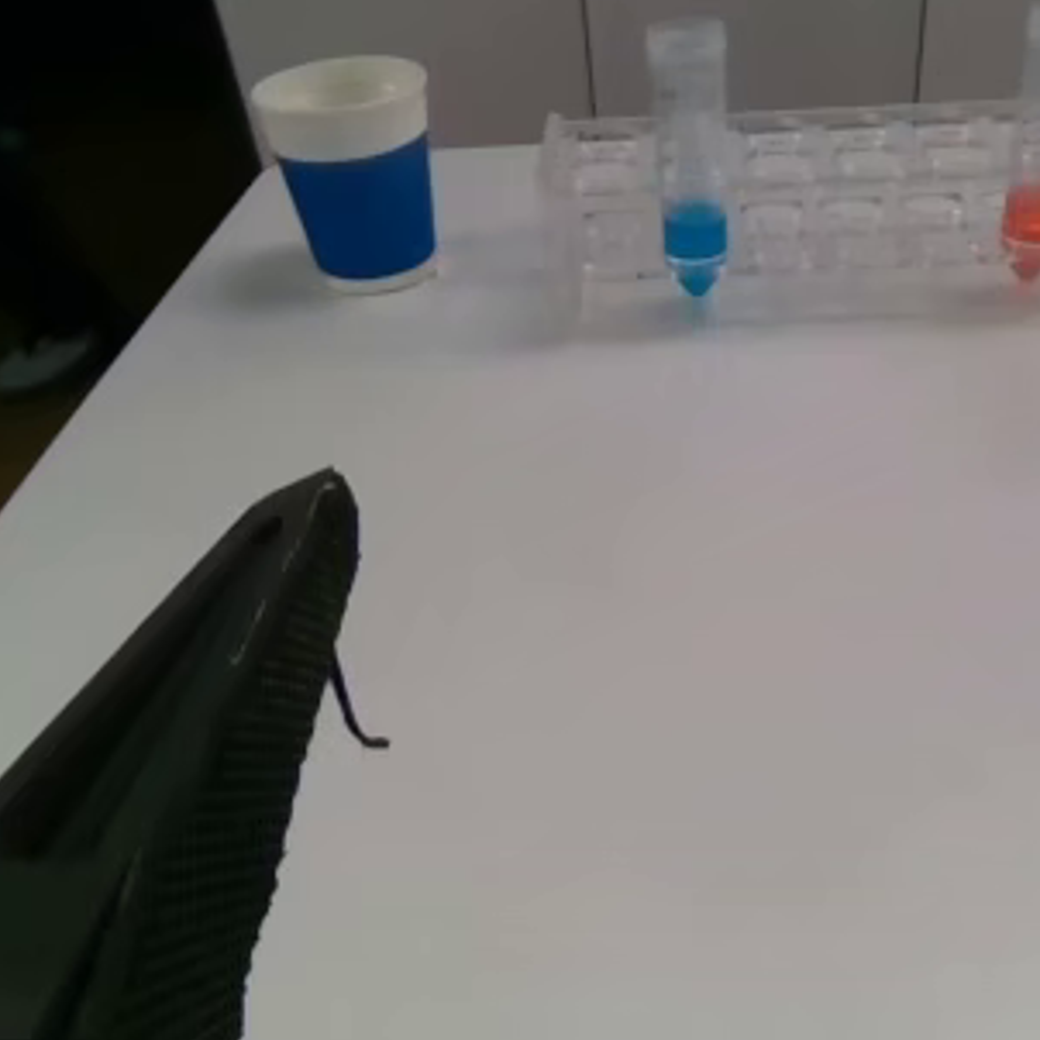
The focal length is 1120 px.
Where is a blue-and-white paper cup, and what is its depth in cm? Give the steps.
Pixel: (342, 105)
Edge pixels: (337, 61), (351, 291)
Apparent size = sqrt((351 - 337)^2 + (291 - 61)^2) = 230 px
True size: about 10.6 cm
Distance from the camera = focal length * true size / apparent size = 1120 * 10.6 / 230 = 51.6 cm
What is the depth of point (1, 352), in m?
2.145
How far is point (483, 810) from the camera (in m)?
0.305
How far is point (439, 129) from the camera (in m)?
1.324
